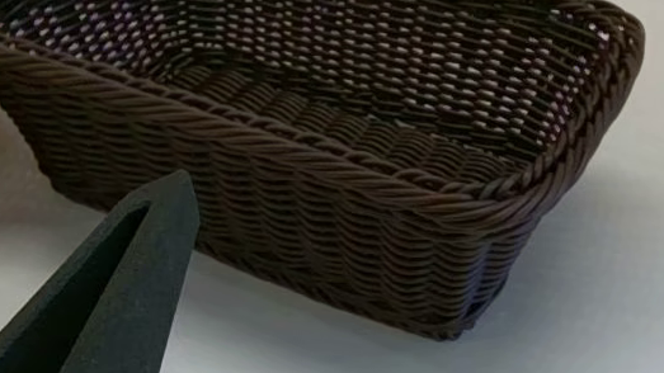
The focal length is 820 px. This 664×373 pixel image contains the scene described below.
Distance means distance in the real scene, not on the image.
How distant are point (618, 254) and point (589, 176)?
0.065 m

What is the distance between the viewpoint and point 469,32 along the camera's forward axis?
1.421ft

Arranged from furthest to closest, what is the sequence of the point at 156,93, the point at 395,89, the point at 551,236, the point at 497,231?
the point at 395,89, the point at 551,236, the point at 156,93, the point at 497,231

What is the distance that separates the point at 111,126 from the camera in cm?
34.9

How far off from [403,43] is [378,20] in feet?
0.061

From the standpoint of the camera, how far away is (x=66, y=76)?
342mm

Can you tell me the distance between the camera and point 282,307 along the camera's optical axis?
0.364m

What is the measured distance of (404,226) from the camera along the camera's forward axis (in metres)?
0.296

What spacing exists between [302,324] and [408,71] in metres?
0.171

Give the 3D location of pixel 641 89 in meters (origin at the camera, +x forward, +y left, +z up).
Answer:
(0.518, -0.203, 0.064)

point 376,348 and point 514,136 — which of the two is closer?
point 376,348

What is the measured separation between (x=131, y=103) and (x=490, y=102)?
0.648 ft

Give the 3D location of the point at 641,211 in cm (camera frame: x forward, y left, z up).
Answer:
(41.4, -16.3, -1.3)

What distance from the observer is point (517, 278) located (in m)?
0.375

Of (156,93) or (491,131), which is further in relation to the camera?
(491,131)

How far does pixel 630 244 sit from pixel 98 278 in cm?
34.1

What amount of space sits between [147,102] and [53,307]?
0.241 meters

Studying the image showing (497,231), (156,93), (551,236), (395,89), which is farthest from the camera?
(395,89)

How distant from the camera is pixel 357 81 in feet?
1.565

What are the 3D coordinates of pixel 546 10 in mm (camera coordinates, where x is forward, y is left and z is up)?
(407, -109, 88)

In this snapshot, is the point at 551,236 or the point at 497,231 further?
the point at 551,236

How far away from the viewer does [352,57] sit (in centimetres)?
47.4

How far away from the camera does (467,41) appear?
435 mm
